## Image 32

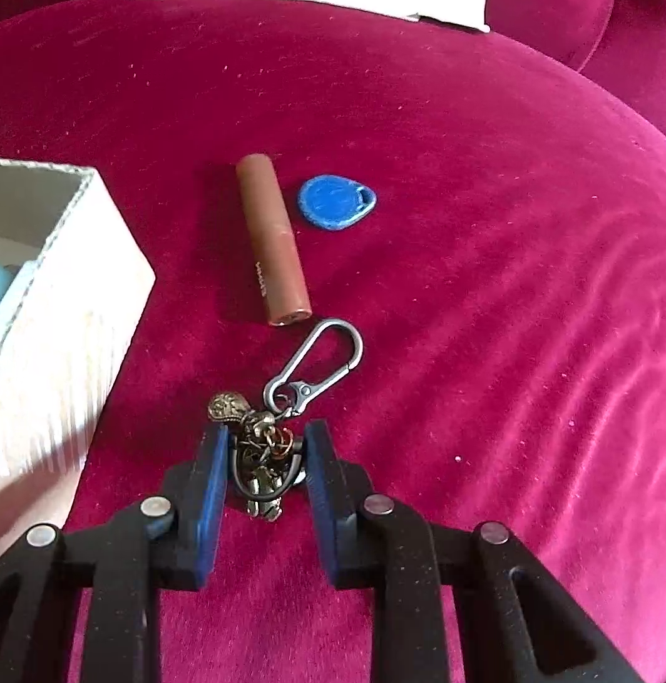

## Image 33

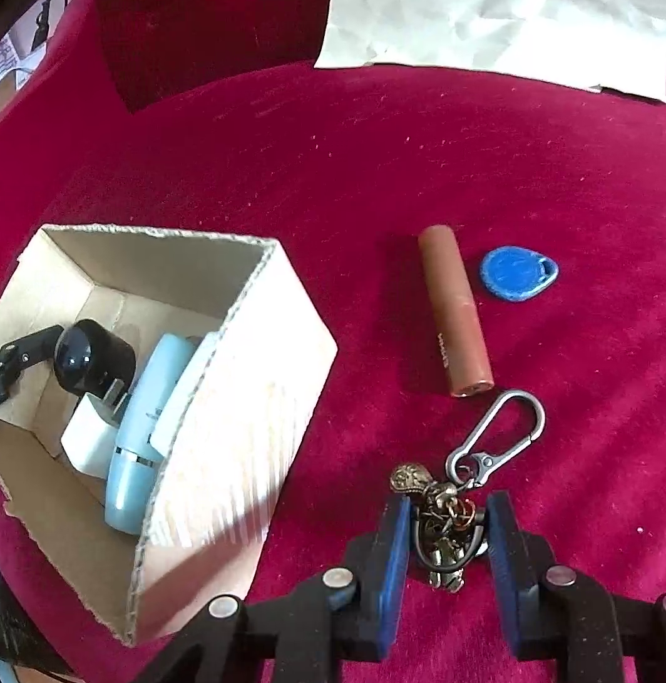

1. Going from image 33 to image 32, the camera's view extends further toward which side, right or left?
Right
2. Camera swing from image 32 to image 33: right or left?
Left
